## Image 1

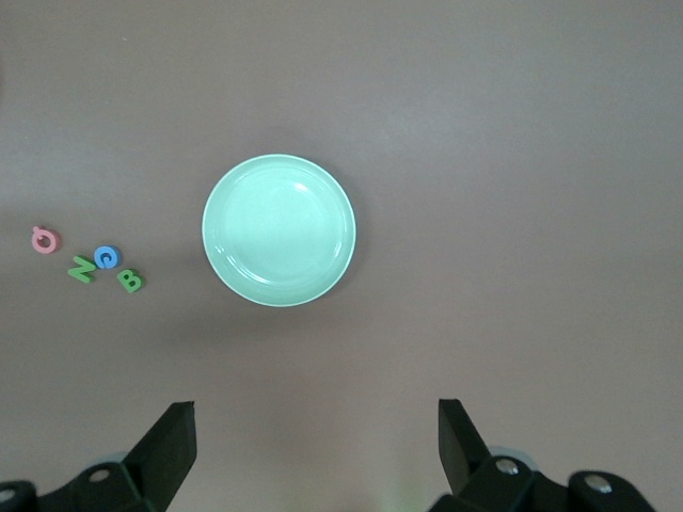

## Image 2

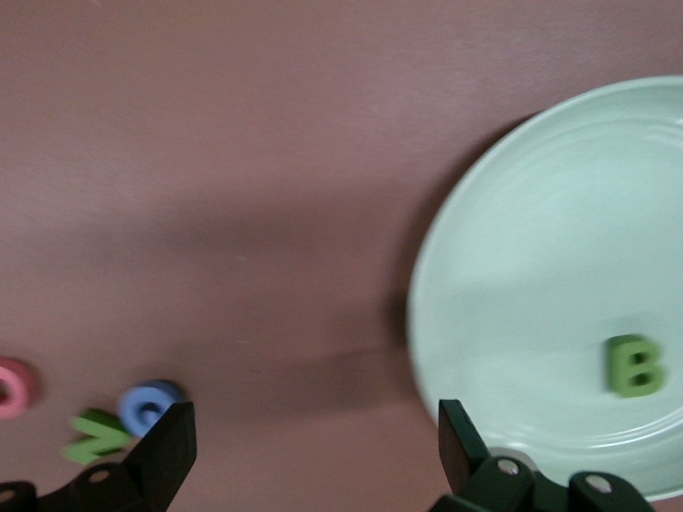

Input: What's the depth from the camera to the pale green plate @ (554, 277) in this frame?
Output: From where the picture was taken, the pale green plate @ (554, 277) is about 20.3 cm away.
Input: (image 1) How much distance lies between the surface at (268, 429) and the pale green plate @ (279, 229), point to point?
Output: Measured in 3D, the distance from the surface at (268, 429) to the pale green plate @ (279, 229) is 30.1 cm.
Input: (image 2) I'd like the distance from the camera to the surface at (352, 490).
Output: The distance between the lens and the surface at (352, 490) is 23.7 cm.
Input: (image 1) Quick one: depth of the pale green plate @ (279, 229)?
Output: Seen from the camera, the pale green plate @ (279, 229) lies at a depth of 55.5 cm.
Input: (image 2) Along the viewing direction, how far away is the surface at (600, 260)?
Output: The camera depth at the surface at (600, 260) is 20.0 cm.
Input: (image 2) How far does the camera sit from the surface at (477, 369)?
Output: The distance between the camera and the surface at (477, 369) comes out to 21.0 cm.
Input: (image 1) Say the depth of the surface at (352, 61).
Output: Along the camera's viewing axis, the surface at (352, 61) is 51.9 cm out.
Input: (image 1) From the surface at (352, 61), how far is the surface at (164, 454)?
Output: The distance from the surface at (352, 61) to the surface at (164, 454) is 50.6 cm.
